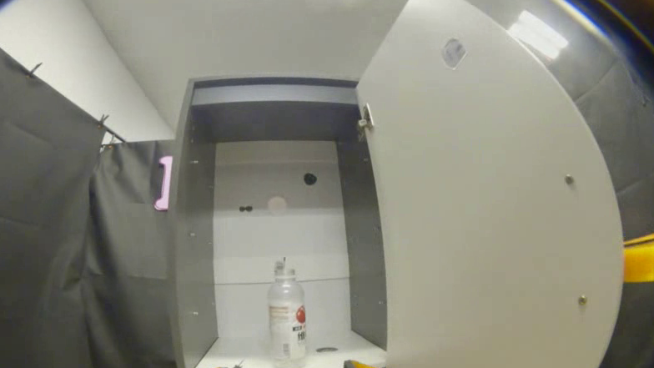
**Question:** Where along the depth axis is the surface at [371, 82], counting from the camera? Tell me briefly.
**Answer:** Relative to the camera, the surface at [371, 82] sits at a depth of 490mm.

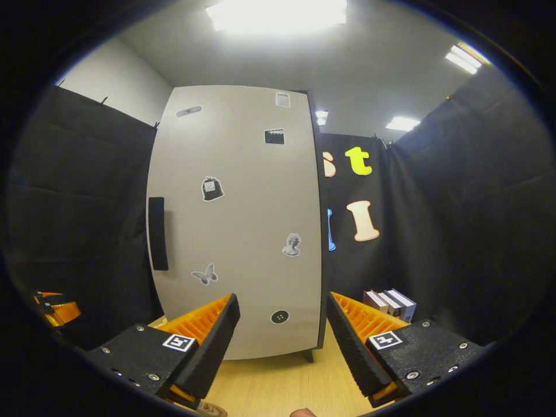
**Question:** Where along the depth axis is the surface at [351, 242], counting from the camera? Tell me briefly.
**Answer:** Relative to the camera, the surface at [351, 242] sits at a depth of 984mm.

